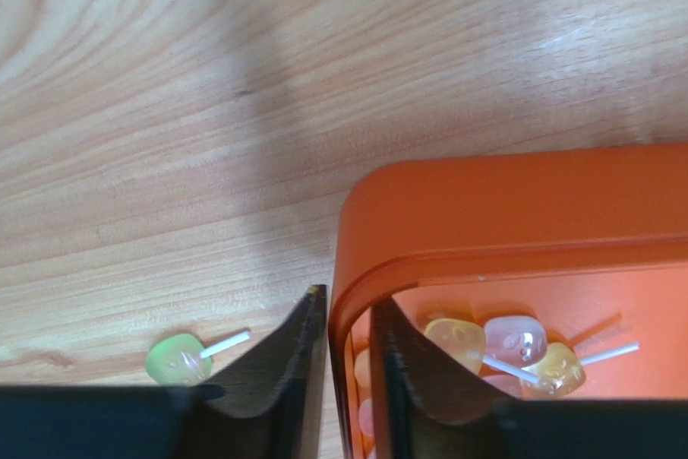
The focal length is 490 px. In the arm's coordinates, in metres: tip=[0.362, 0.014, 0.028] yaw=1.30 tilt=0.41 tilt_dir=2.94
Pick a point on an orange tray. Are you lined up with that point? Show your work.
Orange tray: pixel (589, 202)
Going straight down, the gripper lands at: (351, 269)
Error right in the image ≈ 0.058 m
Error up in the image ≈ 0.039 m
Image right, in the arm's axes = (cos(yaw), sin(yaw)) = (cos(1.30), sin(1.30)) = (0.267, 0.964)
Image up, in the arm's axes = (-sin(yaw), cos(yaw)) = (-0.964, 0.267)
Move = error right × image right + error up × image up = 0.058 × (0.267, 0.964) + 0.039 × (-0.964, 0.267) = (-0.022, 0.066) m
Goal = tip + move = (0.362, 0.014) + (-0.022, 0.066) = (0.340, 0.080) m
Length of the move = √((-0.022)² + 0.066²) = 0.070 m
Lined up (within 0.02 m)? 0.070 ≥ 0.02, so no
